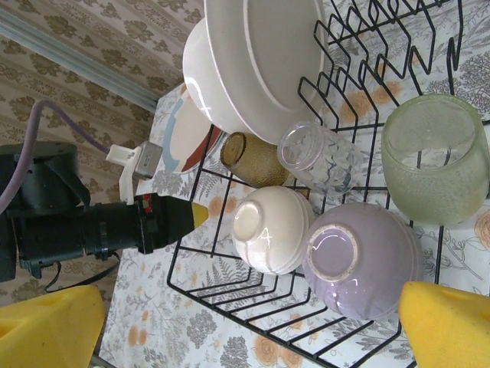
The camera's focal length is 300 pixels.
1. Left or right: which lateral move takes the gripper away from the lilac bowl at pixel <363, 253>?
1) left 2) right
1)
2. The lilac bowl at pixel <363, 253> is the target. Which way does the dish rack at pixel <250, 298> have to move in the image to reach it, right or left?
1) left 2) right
2)
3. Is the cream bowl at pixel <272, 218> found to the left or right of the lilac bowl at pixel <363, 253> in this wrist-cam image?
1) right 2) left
2)
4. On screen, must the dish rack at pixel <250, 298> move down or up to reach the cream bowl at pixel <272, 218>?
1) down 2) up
2)
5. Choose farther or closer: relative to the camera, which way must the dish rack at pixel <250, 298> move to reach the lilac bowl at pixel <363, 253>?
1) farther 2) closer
2)
